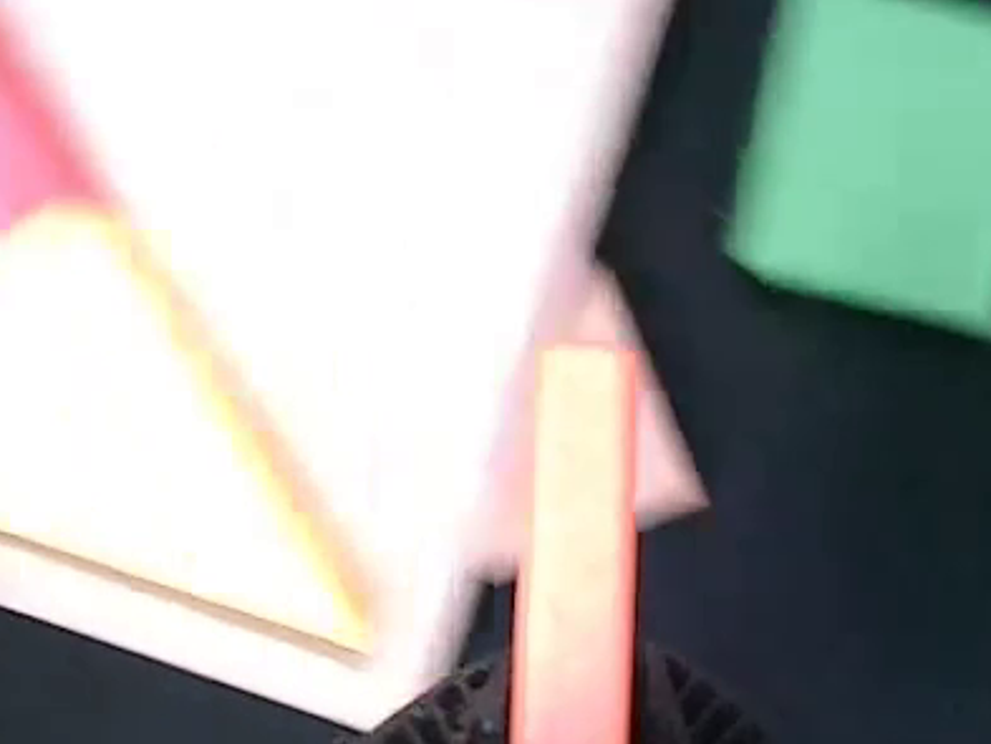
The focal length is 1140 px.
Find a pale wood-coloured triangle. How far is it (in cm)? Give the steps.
Location: (36, 402)
Opposite edges: (83, 559), (170, 298)
Span in pixels = √((170 − 83)² + (559 − 298)²) = 275 px
Physical span ≈ 4.2 cm
Distance from the camera = focal length × physical span ÷ span in pixels = 1140 × 4.2 ÷ 275 = 17.4 cm
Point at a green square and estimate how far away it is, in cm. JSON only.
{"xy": [921, 109], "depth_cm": 14.4}
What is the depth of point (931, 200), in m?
0.147
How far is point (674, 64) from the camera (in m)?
0.151
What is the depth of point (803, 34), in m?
0.141
